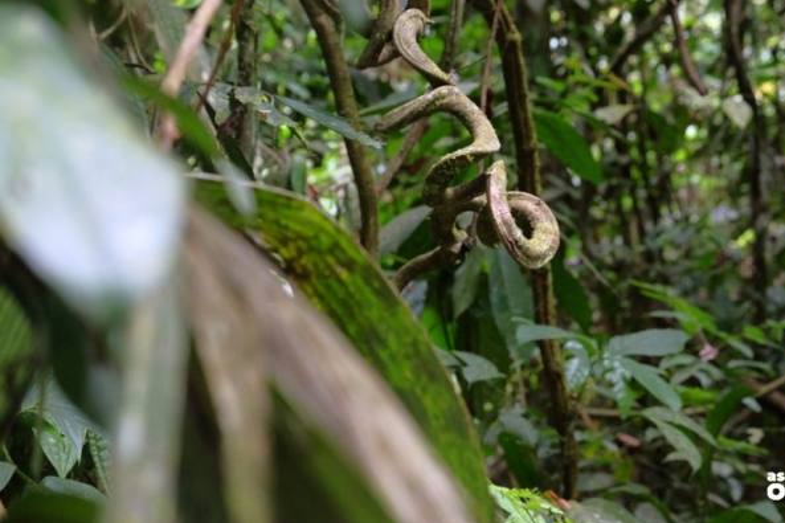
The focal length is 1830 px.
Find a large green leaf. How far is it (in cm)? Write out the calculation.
Location: (649, 343)
Opposite edges: (609, 346), (687, 338)
Size in the image = √((687 − 609)² + (346 − 338)²) = 78 px
True size ≈ 17.7 cm
Depth = focal length × true size / size in the image = 1830 × 17.7 / 78 = 415.3 cm
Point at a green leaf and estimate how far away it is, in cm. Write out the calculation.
Location: (327, 121)
Opposite edges: (237, 89), (381, 146)
Size in the image = √((381 − 237)² + (146 − 89)²) = 155 px
True size ≈ 25.6 cm
Depth = focal length × true size / size in the image = 1830 × 25.6 / 155 = 302.2 cm
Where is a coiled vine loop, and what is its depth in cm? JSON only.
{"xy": [445, 97], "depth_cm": 273.5}
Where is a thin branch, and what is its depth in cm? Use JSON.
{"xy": [531, 187], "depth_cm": 397.0}
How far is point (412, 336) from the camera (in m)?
2.000
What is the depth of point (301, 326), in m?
1.751
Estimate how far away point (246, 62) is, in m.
3.454
